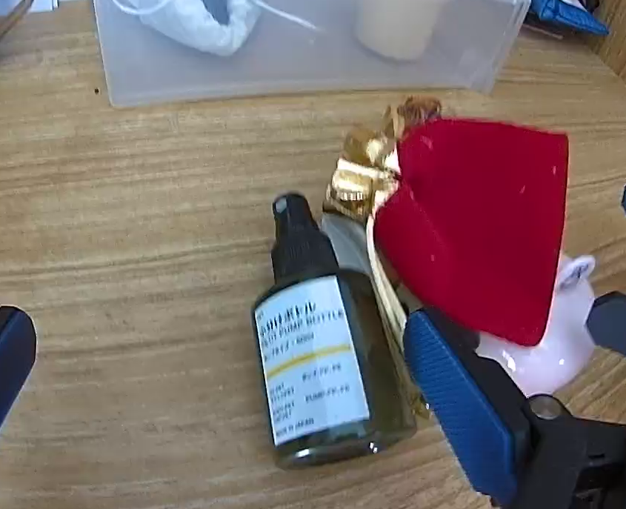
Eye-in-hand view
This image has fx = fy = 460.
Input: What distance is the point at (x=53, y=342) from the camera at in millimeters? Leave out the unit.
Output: 138
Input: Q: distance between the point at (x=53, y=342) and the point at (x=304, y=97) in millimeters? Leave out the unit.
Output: 182
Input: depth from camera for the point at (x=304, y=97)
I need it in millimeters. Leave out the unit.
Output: 245
